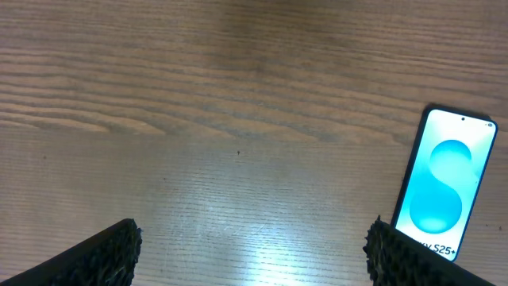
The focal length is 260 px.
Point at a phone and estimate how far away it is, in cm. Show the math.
Location: (456, 134)
Edge pixels: (407, 168), (477, 190)
Apparent size = sqrt((477 - 407)**2 + (190 - 168)**2) = 73 px
Real size ~ 7.7 cm
Depth = focal length * real size / apparent size = 260 * 7.7 / 73 = 27.4 cm
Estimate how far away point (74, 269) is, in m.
0.063
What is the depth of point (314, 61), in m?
0.264
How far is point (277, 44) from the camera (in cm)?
26.2
